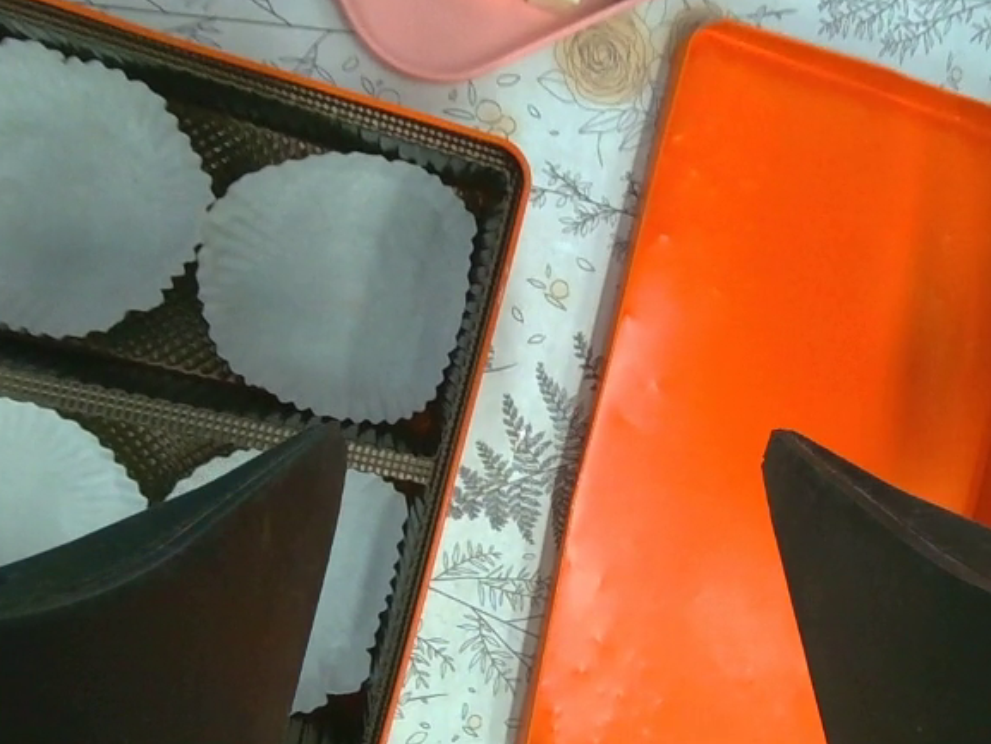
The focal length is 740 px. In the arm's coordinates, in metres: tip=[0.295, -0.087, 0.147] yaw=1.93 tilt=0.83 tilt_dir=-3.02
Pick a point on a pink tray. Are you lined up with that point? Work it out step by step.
Pink tray: pixel (445, 28)
Spot straight below the gripper: (471, 374)
Error right in the image ≈ -0.009 m
Error up in the image ≈ 0.127 m
Image right, in the arm's axes = (cos(yaw), sin(yaw)) = (cos(1.93), sin(1.93)) = (-0.352, 0.936)
Image up, in the arm's axes = (-sin(yaw), cos(yaw)) = (-0.936, -0.352)
Move = error right × image right + error up × image up = -0.009 × (-0.352, 0.936) + 0.127 × (-0.936, -0.352) = (-0.116, -0.053) m
New position = tip + move = (0.295, -0.087) + (-0.116, -0.053) = (0.179, -0.140) m
Distance to move = √((-0.116)² + (-0.053)²) = 0.128 m
Lined up (within 0.02 m)? 0.128 ≥ 0.02, so no
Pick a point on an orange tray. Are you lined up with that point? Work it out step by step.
Orange tray: pixel (856, 239)
Spot straight below the gripper: (471, 374)
Error right in the image ≈ 0.168 m
Error up in the image ≈ 0.054 m
Image right, in the arm's axes = (cos(yaw), sin(yaw)) = (cos(1.93), sin(1.93)) = (-0.352, 0.936)
Image up, in the arm's axes = (-sin(yaw), cos(yaw)) = (-0.936, -0.352)
Move = error right × image right + error up × image up = 0.168 × (-0.352, 0.936) + 0.054 × (-0.936, -0.352) = (-0.110, 0.138) m
New position = tip + move = (0.295, -0.087) + (-0.110, 0.138) = (0.185, 0.051) m
Distance to move = √((-0.110)² + 0.138²) = 0.176 m
Lined up (within 0.02 m)? 0.176 ≥ 0.02, so no
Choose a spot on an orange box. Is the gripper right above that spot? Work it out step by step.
Orange box: pixel (138, 380)
Spot straight below the gripper: (471, 374)
Error right in the image ≈ -0.111 m
Error up in the image ≈ 0.002 m
Image right, in the arm's axes = (cos(yaw), sin(yaw)) = (cos(1.93), sin(1.93)) = (-0.352, 0.936)
Image up, in the arm's axes = (-sin(yaw), cos(yaw)) = (-0.936, -0.352)
Move = error right × image right + error up × image up = -0.111 × (-0.352, 0.936) + 0.002 × (-0.936, -0.352) = (0.037, -0.105) m
New position = tip + move = (0.295, -0.087) + (0.037, -0.105) = (0.332, -0.192) m
Distance to move = √(0.037² + (-0.105)²) = 0.111 m
Lined up (within 0.02 m)? 0.111 ≥ 0.02, so no
